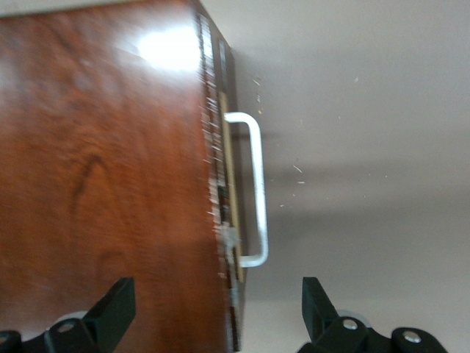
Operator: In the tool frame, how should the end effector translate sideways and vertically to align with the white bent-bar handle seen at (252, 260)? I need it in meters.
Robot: To center the white bent-bar handle seen at (252, 260) on the tool axis, the gripper moves 0.028 m to the right and 0.051 m down.
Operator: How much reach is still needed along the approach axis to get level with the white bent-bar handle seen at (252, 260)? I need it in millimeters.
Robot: 175 mm or so.
